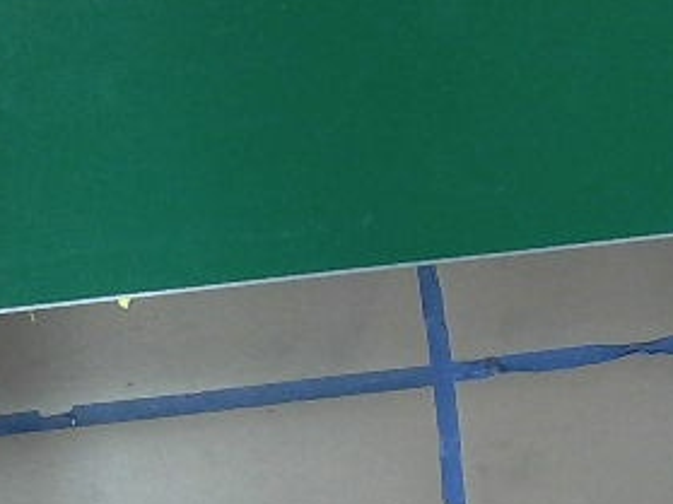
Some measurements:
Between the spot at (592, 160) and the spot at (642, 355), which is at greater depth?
Probably the spot at (642, 355).

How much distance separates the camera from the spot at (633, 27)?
The spot at (633, 27) sits about 0.461 m away.

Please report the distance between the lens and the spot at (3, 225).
The spot at (3, 225) sits about 0.463 m away.

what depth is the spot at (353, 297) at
I'd say 0.533 m.

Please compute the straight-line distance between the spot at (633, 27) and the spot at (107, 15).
About 0.216 m, straight-line.

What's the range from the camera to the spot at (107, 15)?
Estimated at 0.470 m.

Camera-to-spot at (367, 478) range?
Maybe 0.528 m.

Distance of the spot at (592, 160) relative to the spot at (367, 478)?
That's roughly 0.186 m.

